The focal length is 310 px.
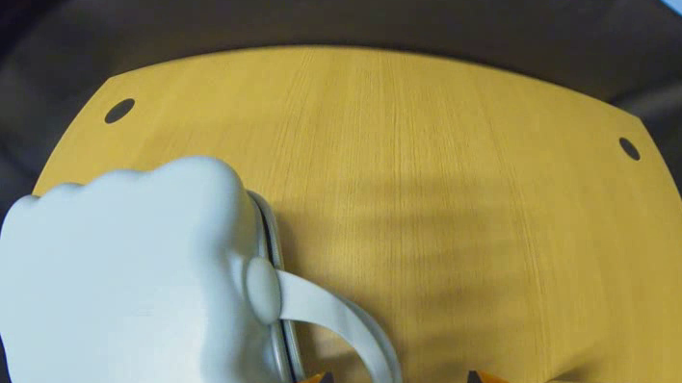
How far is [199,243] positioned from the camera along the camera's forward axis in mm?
127

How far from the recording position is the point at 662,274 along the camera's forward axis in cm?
24.7

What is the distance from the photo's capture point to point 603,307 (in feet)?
0.74

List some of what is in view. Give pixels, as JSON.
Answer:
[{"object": "suitcase", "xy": [121, 315]}]

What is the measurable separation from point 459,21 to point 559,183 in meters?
0.30

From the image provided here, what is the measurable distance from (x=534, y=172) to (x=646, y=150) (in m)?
0.39

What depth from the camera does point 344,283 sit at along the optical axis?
0.24 metres

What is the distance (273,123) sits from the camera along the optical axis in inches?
13.36

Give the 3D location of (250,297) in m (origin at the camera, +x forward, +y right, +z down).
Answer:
(0.131, -0.044, 0.053)

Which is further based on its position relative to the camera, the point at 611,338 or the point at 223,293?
the point at 611,338

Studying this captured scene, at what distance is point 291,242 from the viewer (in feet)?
0.86

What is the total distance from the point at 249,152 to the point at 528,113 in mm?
375

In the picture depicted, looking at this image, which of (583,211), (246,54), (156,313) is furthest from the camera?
(246,54)

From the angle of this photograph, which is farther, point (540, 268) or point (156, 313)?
point (540, 268)

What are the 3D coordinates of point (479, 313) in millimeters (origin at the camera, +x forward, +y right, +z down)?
(227, 119, 118)

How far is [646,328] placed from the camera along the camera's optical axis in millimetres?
206

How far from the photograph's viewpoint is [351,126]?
0.34 m

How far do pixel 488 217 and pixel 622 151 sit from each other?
37.0 cm
